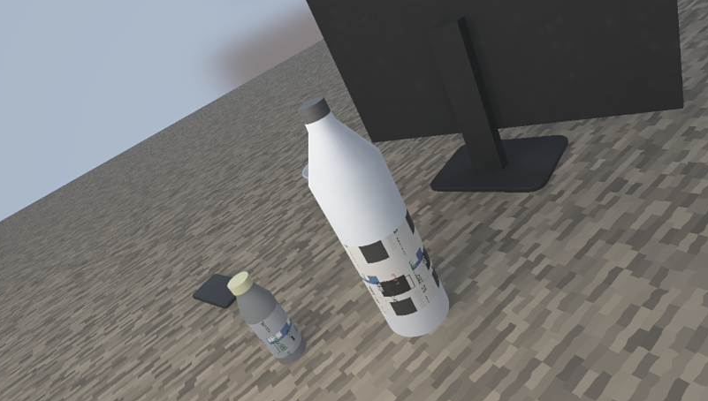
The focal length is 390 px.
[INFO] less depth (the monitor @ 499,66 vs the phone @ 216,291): the monitor
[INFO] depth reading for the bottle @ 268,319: 51.4 cm
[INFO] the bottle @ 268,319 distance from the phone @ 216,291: 32.7 cm
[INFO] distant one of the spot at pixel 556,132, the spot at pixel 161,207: the spot at pixel 161,207
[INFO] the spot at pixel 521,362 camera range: 40.8 cm
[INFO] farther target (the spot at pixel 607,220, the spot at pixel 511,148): the spot at pixel 511,148
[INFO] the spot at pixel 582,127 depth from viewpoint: 72.3 cm
